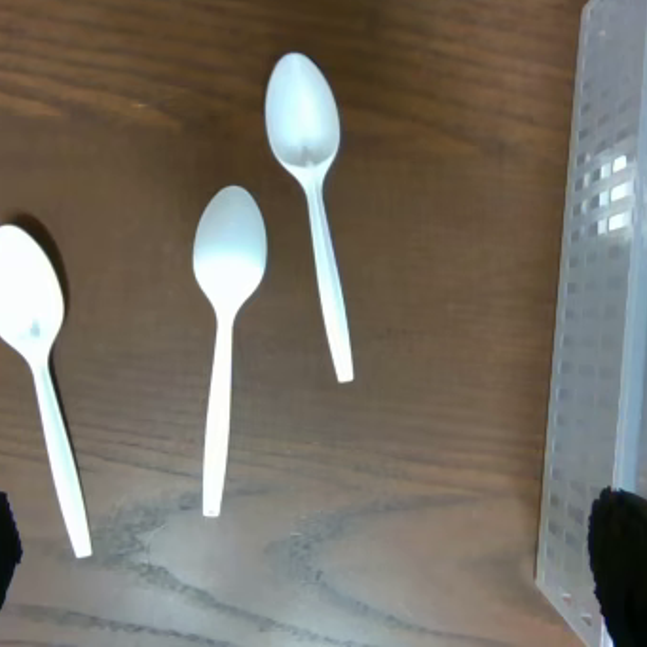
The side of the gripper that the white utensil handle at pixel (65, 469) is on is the left.
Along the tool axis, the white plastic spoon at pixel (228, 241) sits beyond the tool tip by 22.7 cm.
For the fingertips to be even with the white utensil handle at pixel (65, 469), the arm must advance 17.1 cm.
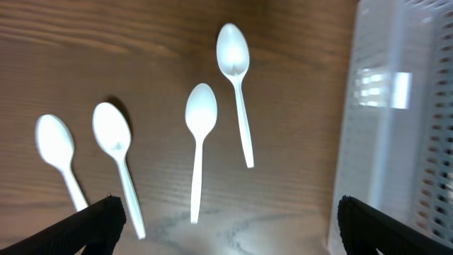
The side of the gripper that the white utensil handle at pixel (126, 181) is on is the left.
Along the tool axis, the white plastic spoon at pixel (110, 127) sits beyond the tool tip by 16.7 cm.
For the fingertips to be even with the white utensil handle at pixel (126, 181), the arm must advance 14.8 cm.
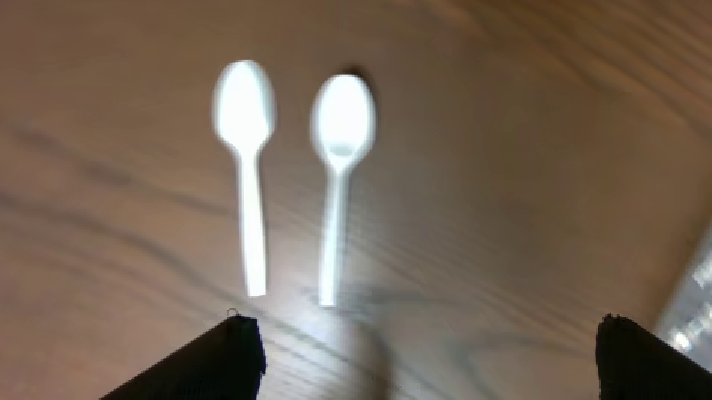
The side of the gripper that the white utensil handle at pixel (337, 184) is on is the left.
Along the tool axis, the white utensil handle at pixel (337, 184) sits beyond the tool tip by 24.1 cm.
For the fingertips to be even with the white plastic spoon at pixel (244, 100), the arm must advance 25.8 cm.
